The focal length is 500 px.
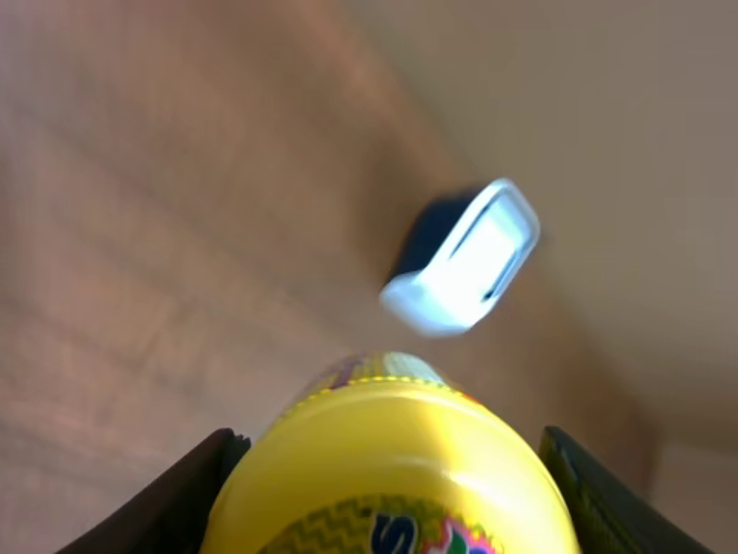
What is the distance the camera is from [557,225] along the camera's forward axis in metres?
0.58

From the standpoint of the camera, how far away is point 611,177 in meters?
0.49

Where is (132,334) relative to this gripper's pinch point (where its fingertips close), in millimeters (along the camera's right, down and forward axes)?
(-150, 2, 221)

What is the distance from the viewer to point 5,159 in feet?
0.91

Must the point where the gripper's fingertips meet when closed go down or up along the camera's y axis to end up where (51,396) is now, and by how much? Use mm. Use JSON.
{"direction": "down", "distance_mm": 33}

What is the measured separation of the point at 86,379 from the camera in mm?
297

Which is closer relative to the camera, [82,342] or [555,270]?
[82,342]

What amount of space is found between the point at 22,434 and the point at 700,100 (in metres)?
0.52

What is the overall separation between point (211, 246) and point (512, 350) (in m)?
0.40

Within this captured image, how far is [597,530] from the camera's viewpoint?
65mm

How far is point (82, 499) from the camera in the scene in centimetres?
29.2

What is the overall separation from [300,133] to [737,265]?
1.557ft

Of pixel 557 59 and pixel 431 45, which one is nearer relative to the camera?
pixel 557 59

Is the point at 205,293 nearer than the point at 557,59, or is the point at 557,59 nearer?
the point at 205,293

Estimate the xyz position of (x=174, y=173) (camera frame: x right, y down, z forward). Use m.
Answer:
(-0.130, -0.069, 0.338)

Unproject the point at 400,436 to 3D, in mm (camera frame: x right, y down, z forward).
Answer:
(5, 23, 71)

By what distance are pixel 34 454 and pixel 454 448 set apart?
11.59 inches

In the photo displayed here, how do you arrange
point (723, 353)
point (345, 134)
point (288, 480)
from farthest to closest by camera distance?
point (723, 353) > point (345, 134) > point (288, 480)

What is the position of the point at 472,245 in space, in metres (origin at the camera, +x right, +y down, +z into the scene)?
(0.091, -0.028, 0.433)

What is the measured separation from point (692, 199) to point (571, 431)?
14.95 inches

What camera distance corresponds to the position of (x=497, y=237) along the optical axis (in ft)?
1.47

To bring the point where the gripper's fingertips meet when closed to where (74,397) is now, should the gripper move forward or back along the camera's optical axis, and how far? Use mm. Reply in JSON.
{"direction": "forward", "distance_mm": 198}

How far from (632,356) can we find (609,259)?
0.825 feet

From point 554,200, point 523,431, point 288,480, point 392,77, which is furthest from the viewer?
point 523,431

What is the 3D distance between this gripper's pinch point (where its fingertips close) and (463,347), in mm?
458

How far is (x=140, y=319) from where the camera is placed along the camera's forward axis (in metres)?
0.32

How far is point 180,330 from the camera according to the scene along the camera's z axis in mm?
336
